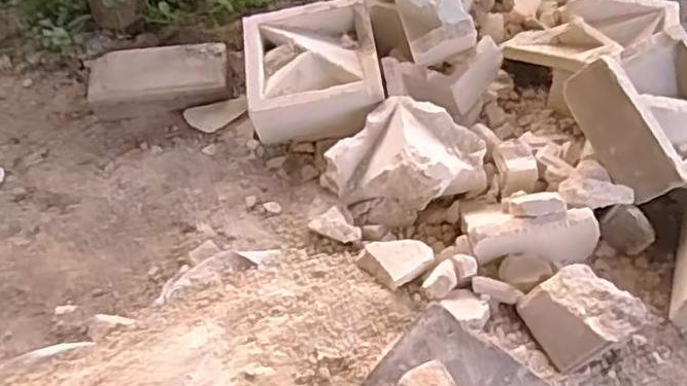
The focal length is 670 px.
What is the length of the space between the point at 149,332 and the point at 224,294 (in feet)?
0.305

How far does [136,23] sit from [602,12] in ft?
2.594

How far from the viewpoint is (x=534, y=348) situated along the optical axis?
82.5cm

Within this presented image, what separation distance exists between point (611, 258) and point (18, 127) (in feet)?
3.000

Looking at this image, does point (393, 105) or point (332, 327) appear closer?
point (332, 327)

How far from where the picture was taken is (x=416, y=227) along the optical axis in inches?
37.34

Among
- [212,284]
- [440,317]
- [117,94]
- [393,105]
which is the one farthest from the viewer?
[117,94]

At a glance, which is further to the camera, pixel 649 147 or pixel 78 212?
pixel 78 212

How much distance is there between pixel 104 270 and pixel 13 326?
0.121m

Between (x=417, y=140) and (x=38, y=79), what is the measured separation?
2.126 ft

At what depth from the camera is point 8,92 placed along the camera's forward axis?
1.141m

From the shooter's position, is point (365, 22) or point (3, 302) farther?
point (365, 22)

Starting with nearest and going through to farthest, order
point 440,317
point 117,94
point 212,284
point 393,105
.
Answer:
point 440,317, point 212,284, point 393,105, point 117,94

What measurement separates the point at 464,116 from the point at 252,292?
0.437 m

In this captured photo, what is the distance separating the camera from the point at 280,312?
814mm

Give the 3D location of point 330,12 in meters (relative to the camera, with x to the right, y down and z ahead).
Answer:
(-0.020, -0.283, 1.049)

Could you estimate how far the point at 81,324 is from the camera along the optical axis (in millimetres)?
885

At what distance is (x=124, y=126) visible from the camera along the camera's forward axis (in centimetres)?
106.1

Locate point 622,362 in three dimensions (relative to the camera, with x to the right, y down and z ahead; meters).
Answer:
(0.350, 0.213, 0.824)

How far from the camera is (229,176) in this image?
101.1 cm

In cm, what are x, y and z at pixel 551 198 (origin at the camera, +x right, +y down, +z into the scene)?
(26.7, 0.7, 84.1)

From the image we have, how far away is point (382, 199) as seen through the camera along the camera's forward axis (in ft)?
3.113

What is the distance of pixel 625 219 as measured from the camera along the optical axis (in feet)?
2.850
